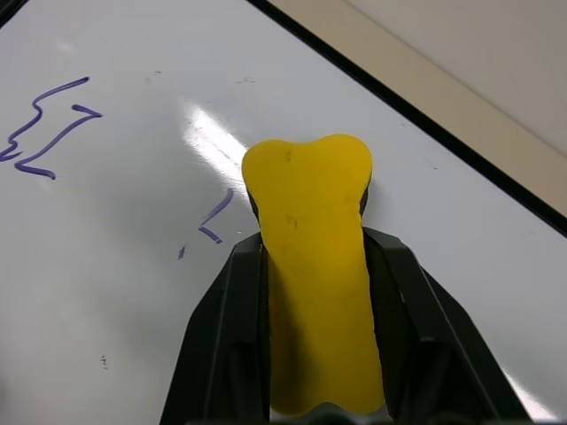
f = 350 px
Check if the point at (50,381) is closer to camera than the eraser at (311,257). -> No
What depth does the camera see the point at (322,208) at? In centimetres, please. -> About 9.0 centimetres
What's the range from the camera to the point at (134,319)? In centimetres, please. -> About 12.0 centimetres
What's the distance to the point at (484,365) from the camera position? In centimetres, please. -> About 5.9 centimetres
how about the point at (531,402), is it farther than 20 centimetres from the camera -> No
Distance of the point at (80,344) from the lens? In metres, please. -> About 0.120 metres
